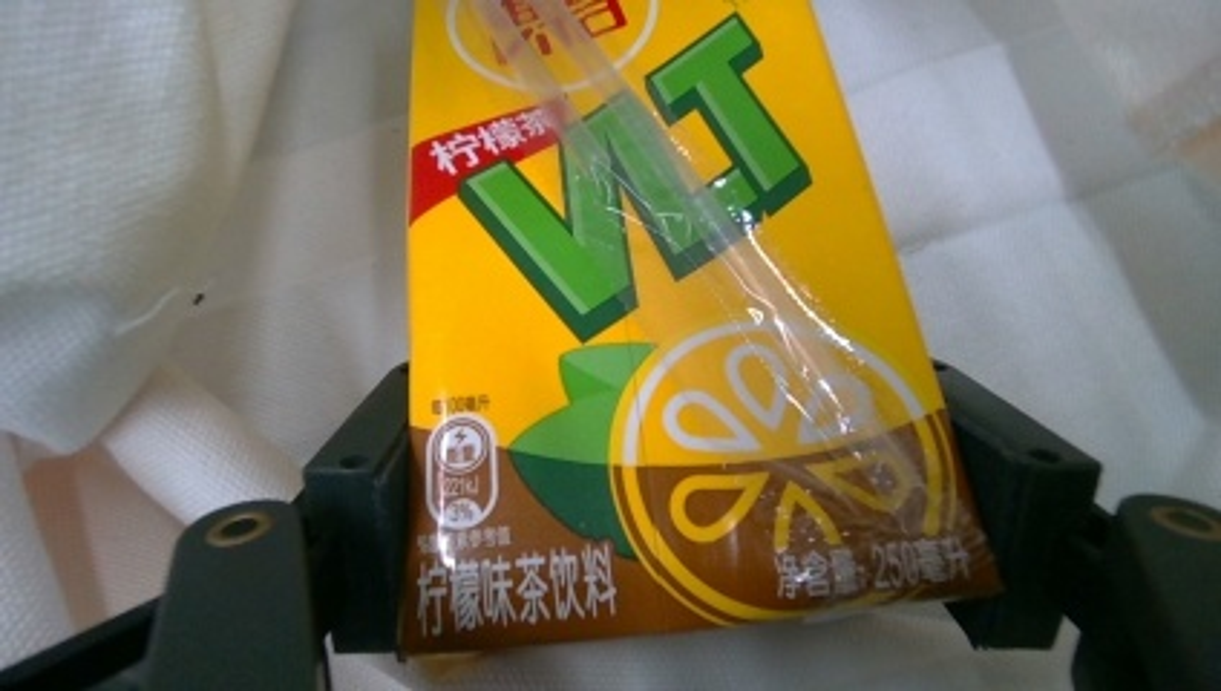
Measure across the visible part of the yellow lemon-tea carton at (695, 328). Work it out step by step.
True size ≈ 5.6 cm
Endpoints: (410, 328), (917, 328)
Size in the image = 917 - 410 = 507 px
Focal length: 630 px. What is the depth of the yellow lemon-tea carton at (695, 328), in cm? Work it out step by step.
Depth = focal length × true size / size in the image = 630 × 5.6 / 507 = 7.0 cm
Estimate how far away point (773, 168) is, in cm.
7.5
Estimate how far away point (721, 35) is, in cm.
8.3
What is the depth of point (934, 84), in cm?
14.3
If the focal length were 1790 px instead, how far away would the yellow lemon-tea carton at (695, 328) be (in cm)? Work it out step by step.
Depth = focal length × true size / size in the image = 1790 × 5.6 / 507 = 19.8 cm
